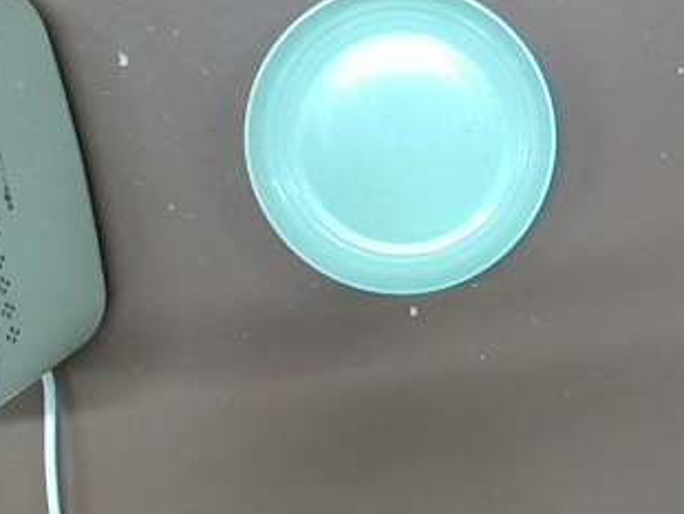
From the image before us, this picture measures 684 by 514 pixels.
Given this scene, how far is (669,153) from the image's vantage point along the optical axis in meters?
0.55

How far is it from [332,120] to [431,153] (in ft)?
0.22

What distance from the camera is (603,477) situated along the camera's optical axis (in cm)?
60.1

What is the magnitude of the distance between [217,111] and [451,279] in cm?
19.0

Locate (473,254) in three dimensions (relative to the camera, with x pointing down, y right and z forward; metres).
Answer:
(-0.002, 0.088, 0.562)

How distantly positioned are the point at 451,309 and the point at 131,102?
254 mm

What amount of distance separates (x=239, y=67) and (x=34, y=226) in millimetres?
166

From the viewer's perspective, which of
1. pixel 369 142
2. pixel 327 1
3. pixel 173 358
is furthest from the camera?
pixel 173 358

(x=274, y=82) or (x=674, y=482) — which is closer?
(x=274, y=82)

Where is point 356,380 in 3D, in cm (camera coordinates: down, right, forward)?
(8.6, 1.1, 60.3)

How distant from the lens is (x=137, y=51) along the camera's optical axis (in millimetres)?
573

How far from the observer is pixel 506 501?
61.2 cm

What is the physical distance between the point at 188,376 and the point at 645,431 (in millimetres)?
326

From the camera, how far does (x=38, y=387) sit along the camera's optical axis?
0.62 metres

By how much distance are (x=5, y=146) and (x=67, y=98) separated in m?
0.12

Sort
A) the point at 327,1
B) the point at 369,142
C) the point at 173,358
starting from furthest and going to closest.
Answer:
1. the point at 173,358
2. the point at 369,142
3. the point at 327,1

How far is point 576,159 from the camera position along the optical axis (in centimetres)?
55.9

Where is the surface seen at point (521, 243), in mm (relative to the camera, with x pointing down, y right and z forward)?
(-9, 123, 574)

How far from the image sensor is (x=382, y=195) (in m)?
0.57

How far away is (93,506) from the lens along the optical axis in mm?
640

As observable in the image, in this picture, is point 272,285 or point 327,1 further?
point 272,285

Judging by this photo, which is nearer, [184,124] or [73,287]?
[73,287]

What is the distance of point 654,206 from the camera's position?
22.06 inches
